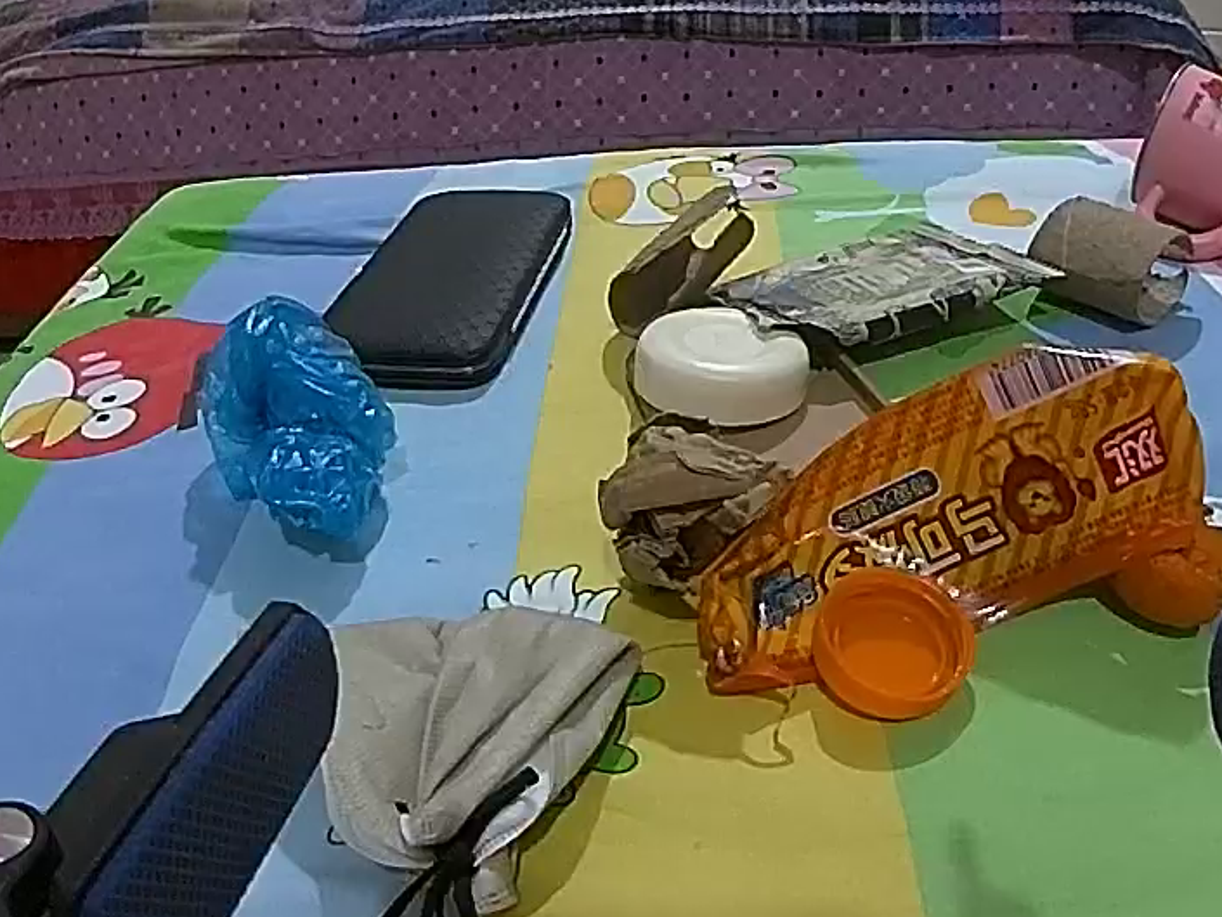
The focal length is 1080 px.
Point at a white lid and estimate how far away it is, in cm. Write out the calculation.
Pixel: (720, 370)
Edge pixels: (632, 352), (812, 385)
Size in the image = sqrt((812 - 632)^2 + (385 - 352)^2) = 183 px
True size: about 6.2 cm
Distance from the camera = focal length * true size / size in the image = 1080 * 6.2 / 183 = 36.6 cm
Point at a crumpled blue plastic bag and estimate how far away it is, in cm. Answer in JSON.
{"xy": [292, 442], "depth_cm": 29.6}
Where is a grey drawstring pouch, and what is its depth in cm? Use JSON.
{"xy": [465, 737], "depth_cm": 21.2}
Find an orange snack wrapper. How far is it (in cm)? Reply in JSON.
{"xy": [976, 512], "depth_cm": 27.8}
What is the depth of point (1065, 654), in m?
0.264
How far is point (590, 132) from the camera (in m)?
1.235
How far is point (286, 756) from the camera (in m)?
0.092
